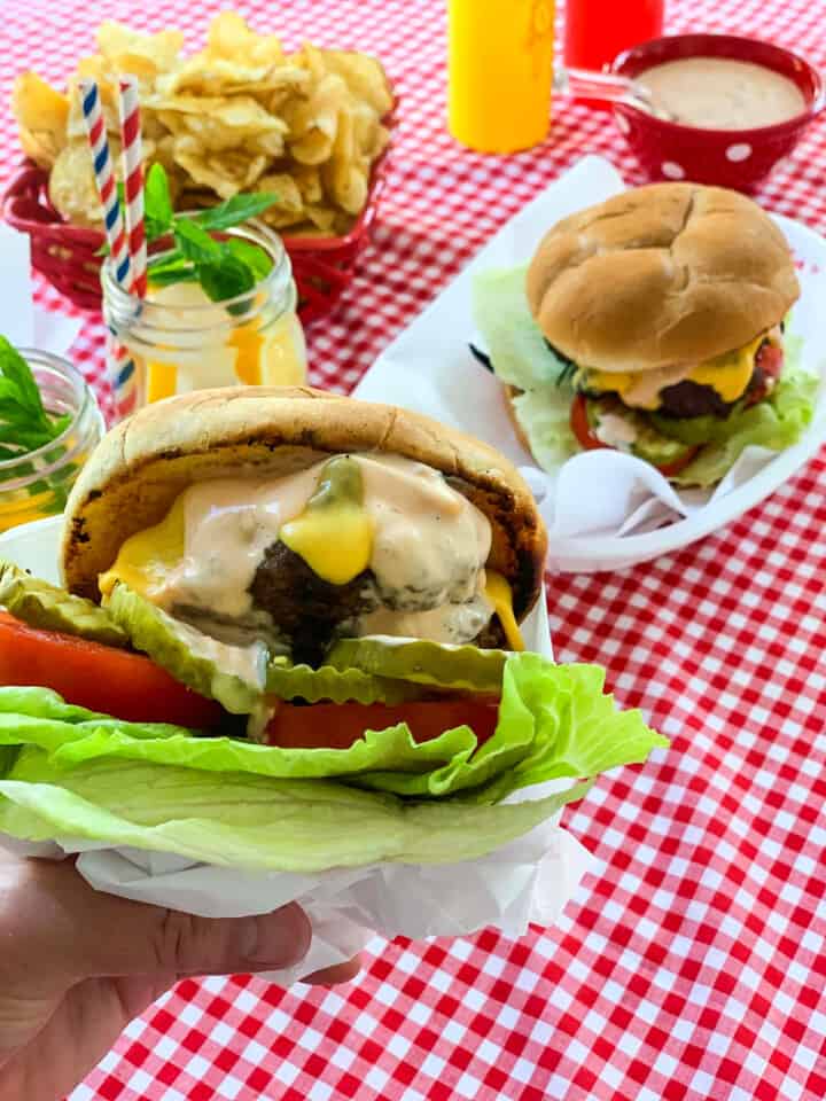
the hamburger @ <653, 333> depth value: 728 mm
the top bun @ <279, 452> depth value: 513 mm
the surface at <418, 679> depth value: 499 mm
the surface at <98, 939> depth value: 509 mm
